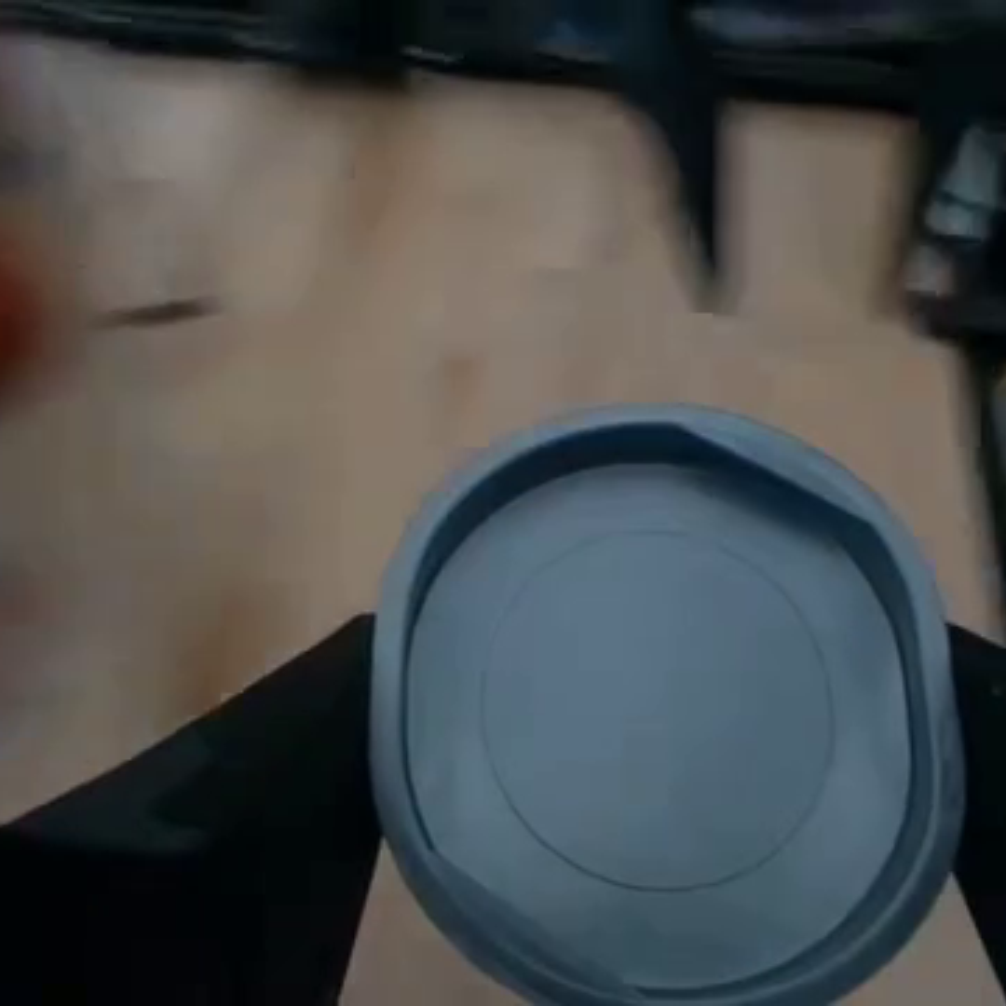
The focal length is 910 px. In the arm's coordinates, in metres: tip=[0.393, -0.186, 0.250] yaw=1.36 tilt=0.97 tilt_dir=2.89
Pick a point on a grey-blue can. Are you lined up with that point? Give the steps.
Grey-blue can: at (663, 733)
Spot straight below the gripper: (668, 669)
Error right in the picture ≈ -0.002 m
Error up in the picture ≈ -0.012 m
Picture right, in the arm's axes = (cos(yaw), sin(yaw)) = (cos(1.36), sin(1.36)) = (0.209, 0.978)
Picture up, in the arm's axes = (-sin(yaw), cos(yaw)) = (-0.978, 0.209)
Move = error right × picture right + error up × picture up = -0.002 × (0.209, 0.978) + (-0.012) × (-0.978, 0.209) = (0.011, -0.004) m
Target = tip + move = (0.393, -0.186) + (0.011, -0.004) = (0.404, -0.190) m
Length of the move = √(0.011² + (-0.004)²) = 0.012 m
Lined up (within 0.02 m)? 0.012 < 0.02, so yes
